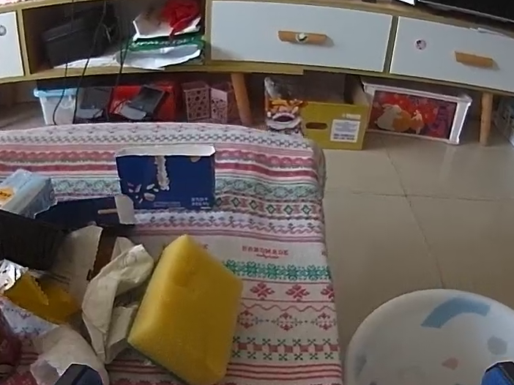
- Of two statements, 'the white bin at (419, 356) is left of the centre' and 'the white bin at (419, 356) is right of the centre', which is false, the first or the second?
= the first
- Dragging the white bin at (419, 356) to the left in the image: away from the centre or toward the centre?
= toward the centre
